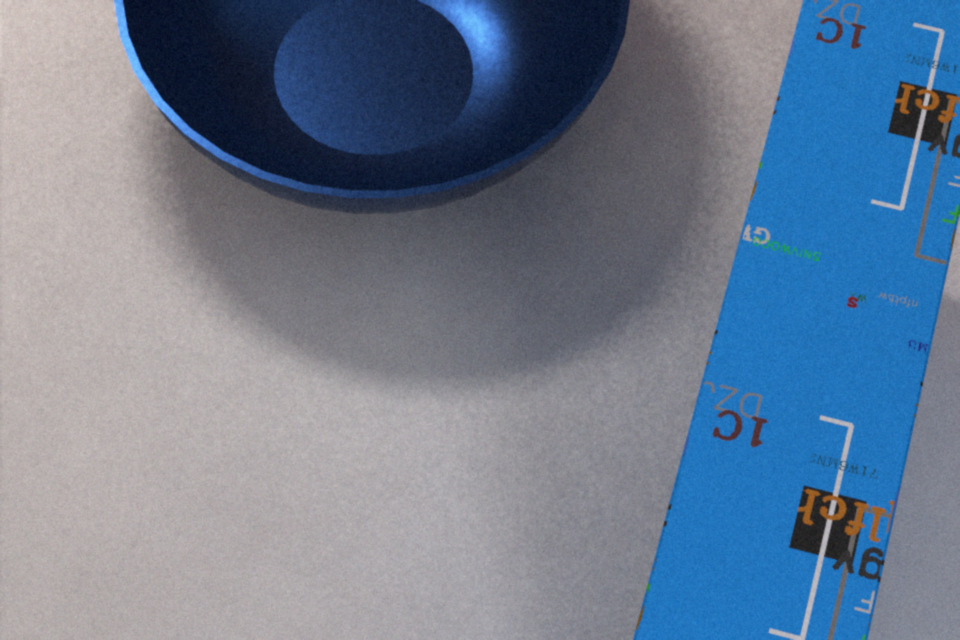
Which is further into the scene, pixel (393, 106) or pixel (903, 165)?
Pixel (393, 106).
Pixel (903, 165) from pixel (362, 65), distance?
29.9 centimeters.
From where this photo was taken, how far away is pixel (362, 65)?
98.2 centimeters.
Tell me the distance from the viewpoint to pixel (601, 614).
87.7 centimeters.
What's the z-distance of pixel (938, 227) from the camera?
72.8 centimeters.
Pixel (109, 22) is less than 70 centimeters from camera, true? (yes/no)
No.
